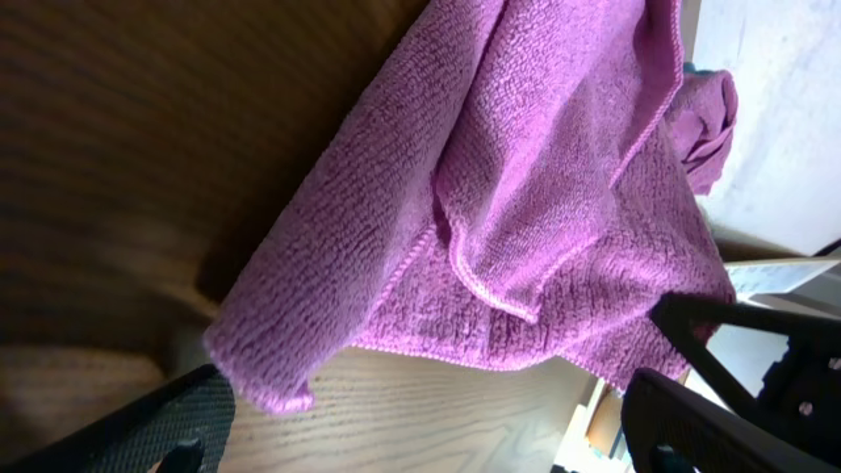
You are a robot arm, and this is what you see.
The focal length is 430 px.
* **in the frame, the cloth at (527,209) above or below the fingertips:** above
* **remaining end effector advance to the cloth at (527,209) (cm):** 8.4
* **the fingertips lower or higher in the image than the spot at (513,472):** higher
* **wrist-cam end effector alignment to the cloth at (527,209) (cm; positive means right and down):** (+4.1, -0.9)
